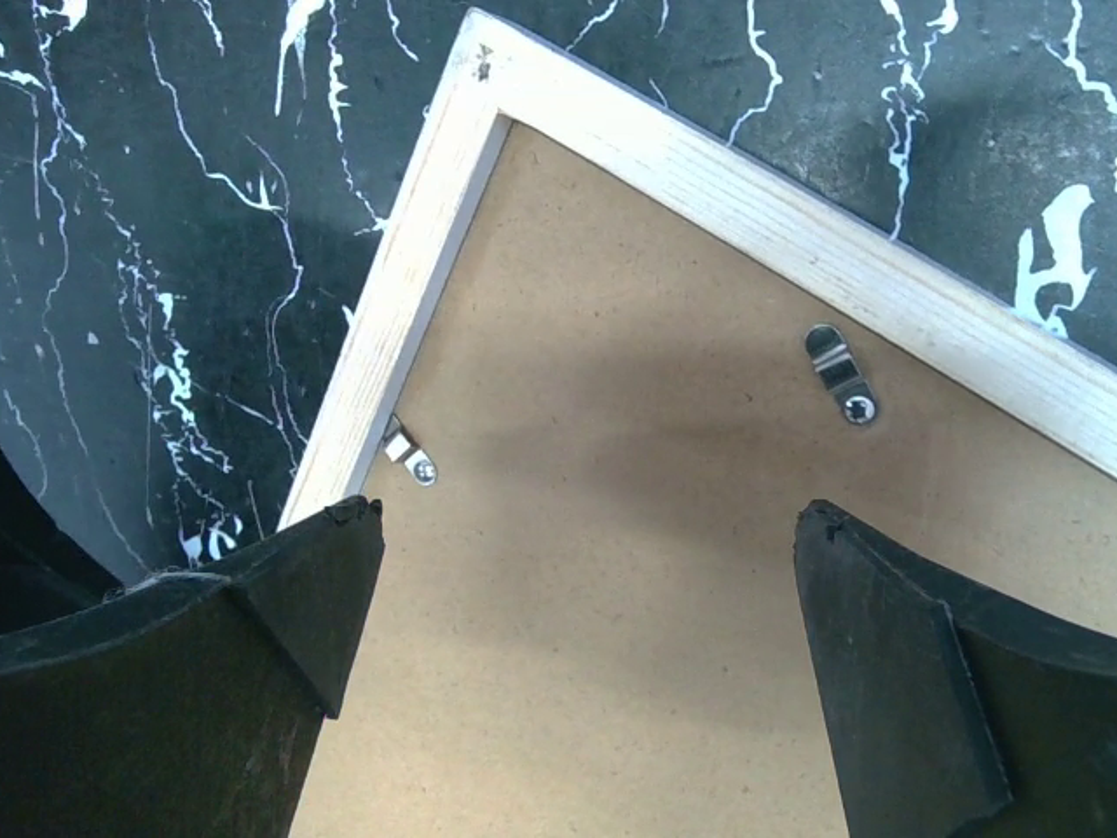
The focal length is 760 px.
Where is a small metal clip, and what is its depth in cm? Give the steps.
Location: (838, 367)
Opposite edges: (815, 326), (867, 423)
Span in pixels = √((867 − 815)² + (423 − 326)²) = 110 px
Actual span ≈ 2.3 cm
Distance from the camera = focal length × actual span / span in pixels = 760 × 2.3 / 110 = 15.9 cm
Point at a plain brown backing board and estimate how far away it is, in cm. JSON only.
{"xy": [585, 699], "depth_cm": 20.2}
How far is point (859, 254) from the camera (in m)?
0.145
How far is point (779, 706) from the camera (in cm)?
18.3
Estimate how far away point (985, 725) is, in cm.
7.3
